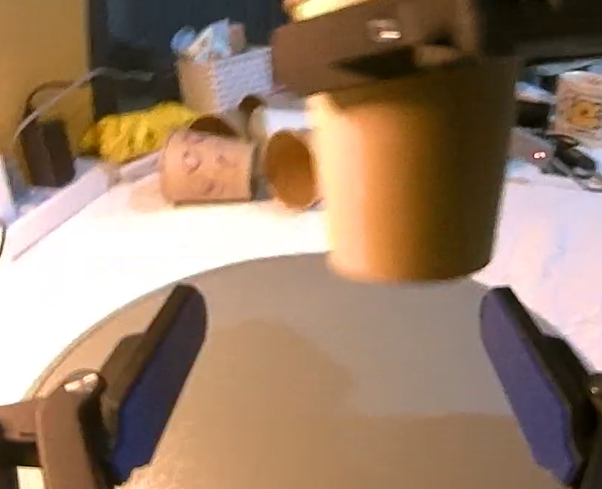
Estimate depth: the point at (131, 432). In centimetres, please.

8 centimetres

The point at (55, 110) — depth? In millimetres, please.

434 millimetres

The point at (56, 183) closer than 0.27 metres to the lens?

no

